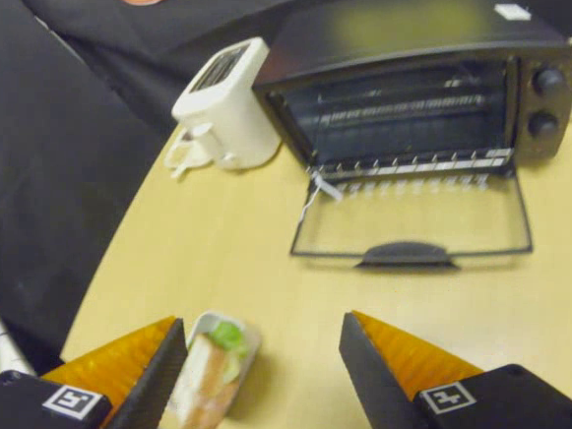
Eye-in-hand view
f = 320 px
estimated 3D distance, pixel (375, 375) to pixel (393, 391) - 1.6cm
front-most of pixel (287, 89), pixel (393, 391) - pixel (393, 391)
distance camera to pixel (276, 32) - 57.6cm
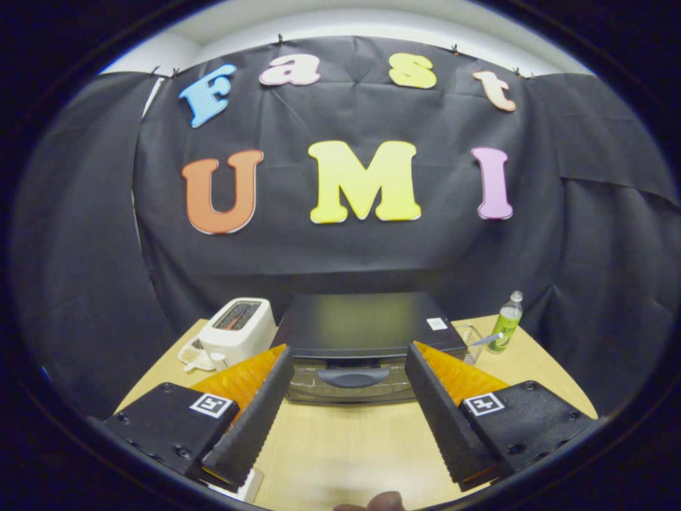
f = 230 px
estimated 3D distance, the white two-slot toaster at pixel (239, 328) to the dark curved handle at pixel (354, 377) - 26.6cm
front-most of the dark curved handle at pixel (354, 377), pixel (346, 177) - the dark curved handle at pixel (354, 377)
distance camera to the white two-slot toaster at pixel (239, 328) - 41.9cm
